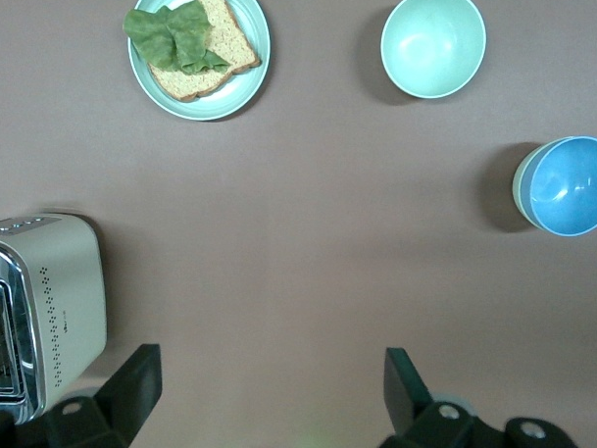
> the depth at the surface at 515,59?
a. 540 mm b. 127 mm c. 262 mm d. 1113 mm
a
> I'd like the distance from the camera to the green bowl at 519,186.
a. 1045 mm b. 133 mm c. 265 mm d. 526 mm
d
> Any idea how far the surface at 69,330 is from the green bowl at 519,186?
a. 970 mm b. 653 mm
b
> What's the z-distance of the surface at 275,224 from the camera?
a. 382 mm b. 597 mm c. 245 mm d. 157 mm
b
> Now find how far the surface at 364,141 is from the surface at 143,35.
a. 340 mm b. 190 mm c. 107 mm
a
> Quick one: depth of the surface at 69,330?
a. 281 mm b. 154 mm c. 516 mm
c
